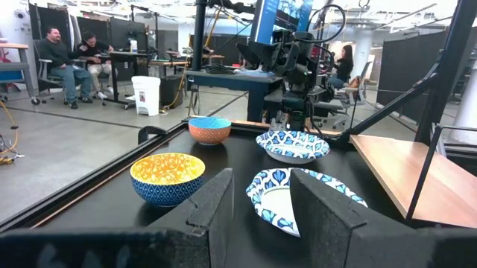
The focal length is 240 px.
how wide would u say the bowl at pixel (166, 173) is
In centimeters, please. Digits only.
10.2
Give me the range from the camera to the bowl at pixel (166, 173). In centimeters, please. Digits only.
45.1
